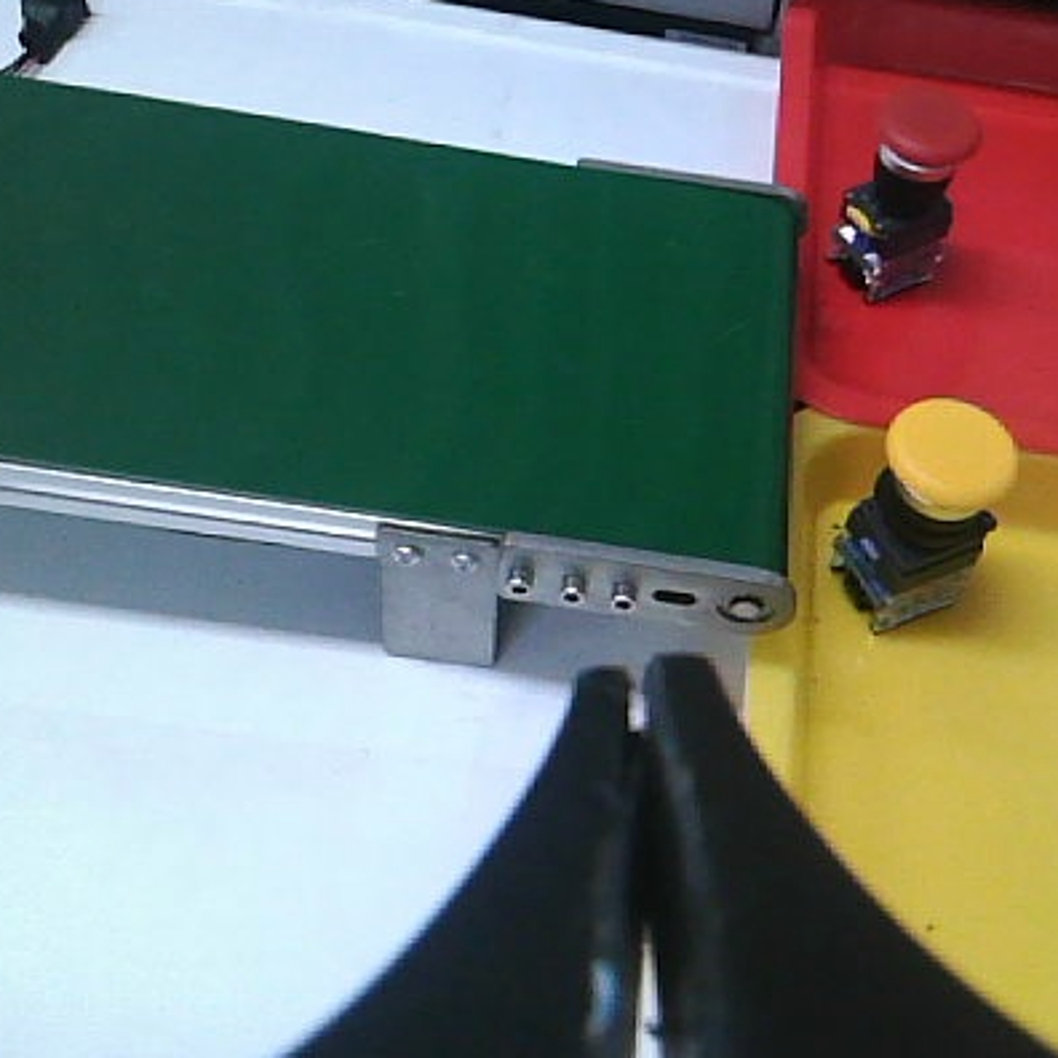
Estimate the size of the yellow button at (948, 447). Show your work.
True span ~ 3.7 cm
Endpoints: (923, 401), (982, 509)
Span in pixels = sqrt((982 - 923)**2 + (509 - 401)**2) = 123 px
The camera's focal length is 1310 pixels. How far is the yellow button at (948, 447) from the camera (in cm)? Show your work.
Depth = focal length * true span / span in pixels = 1310 * 3.7 / 123 = 39.4 cm
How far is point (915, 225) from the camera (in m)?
0.487
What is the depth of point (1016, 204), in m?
0.558
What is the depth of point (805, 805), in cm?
38.2
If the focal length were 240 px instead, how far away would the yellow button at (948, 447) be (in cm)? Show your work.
Depth = focal length * true span / span in pixels = 240 * 3.7 / 123 = 7.2 cm
